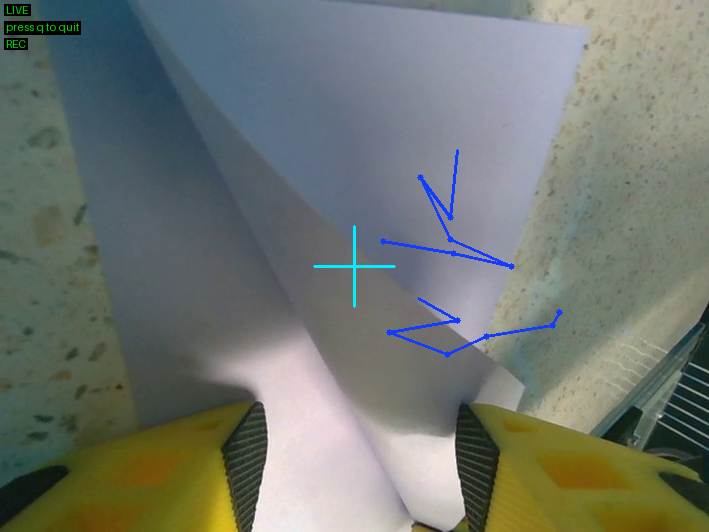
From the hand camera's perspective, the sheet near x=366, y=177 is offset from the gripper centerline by 0.05 m up.
